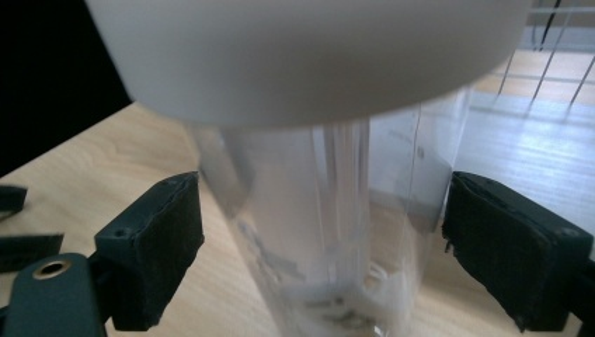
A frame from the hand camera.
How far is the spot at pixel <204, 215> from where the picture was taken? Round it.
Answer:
~23cm
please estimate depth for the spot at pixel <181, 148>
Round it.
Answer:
~31cm
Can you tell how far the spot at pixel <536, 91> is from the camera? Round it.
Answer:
~28cm
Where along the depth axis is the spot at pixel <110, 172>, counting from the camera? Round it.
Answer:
~30cm
